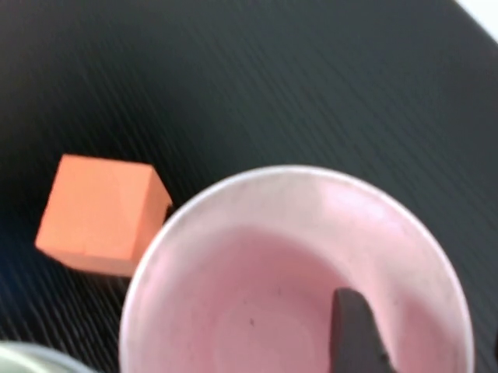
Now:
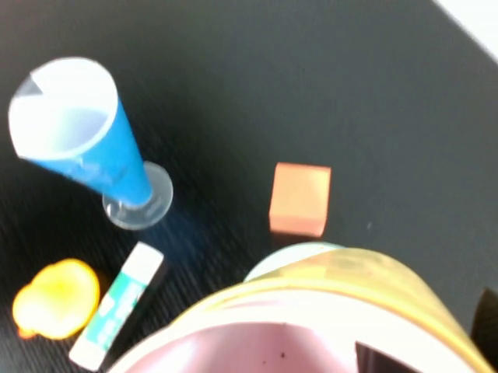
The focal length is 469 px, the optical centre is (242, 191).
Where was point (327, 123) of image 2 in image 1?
[189, 96]
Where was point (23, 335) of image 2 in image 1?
out of view
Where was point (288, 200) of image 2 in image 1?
[72, 220]
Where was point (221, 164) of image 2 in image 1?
[12, 159]
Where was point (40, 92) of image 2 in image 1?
out of view
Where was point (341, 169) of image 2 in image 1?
[203, 169]
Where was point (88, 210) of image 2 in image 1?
out of view
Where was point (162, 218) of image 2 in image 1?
out of view
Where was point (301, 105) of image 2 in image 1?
[152, 69]
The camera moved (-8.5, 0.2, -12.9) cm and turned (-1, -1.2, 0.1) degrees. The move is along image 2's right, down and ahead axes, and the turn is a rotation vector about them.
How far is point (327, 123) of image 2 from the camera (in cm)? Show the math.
Match in image 1: (189, 96)
Lens distortion: small
Corrected for the turn = (189, 96) rotated by (1, 1.2, -0.1) degrees = (199, 88)
Parallax in x = 199 - 327 = -128 px
Pixels from centre = 199 - 242 = -43 px
Depth = (focal length · move right - pixels from centre · move ahead) / parallax = (469 · (-8.5) - (-43) · (-12.9)) / (-128) = (-3986.5 - 554.7) / (-128) = -4541.2 / (-128) = 35.5 cm
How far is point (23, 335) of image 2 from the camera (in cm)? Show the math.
Match in image 1: out of view, so can't triangulate
Estimated depth ≈ 31.2 cm
